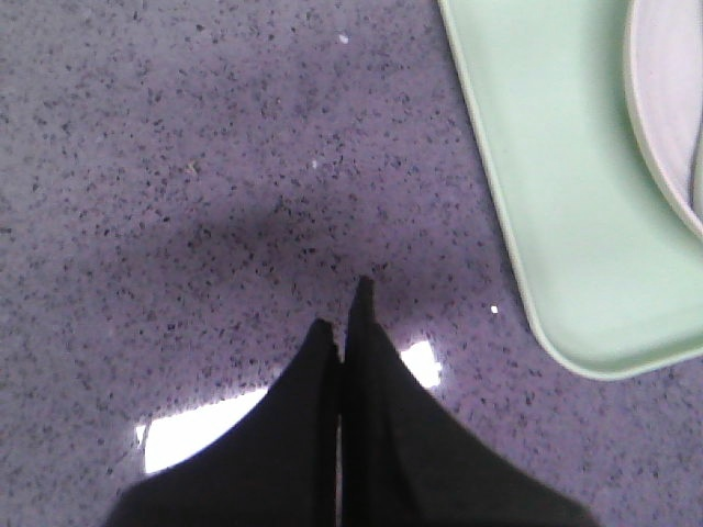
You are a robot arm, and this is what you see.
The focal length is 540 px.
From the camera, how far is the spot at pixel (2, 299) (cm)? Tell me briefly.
Roughly 23 cm.

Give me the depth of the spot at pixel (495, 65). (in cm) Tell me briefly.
Maybe 25 cm.

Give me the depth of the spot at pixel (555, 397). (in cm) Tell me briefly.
24 cm.

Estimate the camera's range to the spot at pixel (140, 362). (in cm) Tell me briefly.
Maybe 23 cm.

